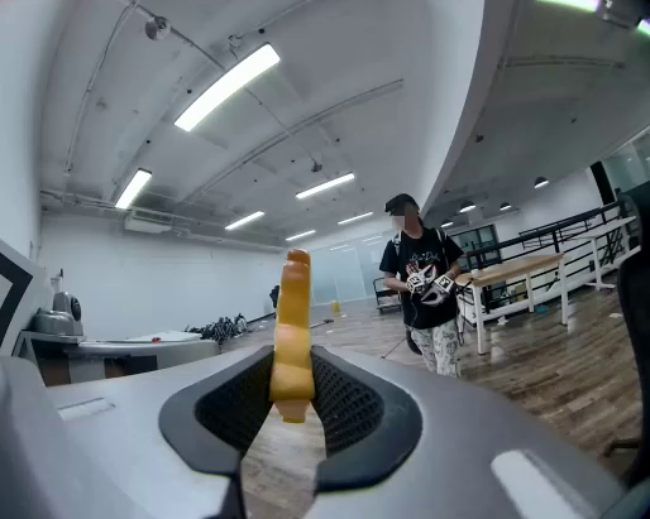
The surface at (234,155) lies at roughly 2.79 meters from the camera.
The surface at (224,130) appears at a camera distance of 2.20 meters.
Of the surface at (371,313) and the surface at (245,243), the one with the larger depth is the surface at (245,243).
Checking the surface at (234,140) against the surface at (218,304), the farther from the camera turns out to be the surface at (218,304).
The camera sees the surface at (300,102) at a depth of 2.18 meters.
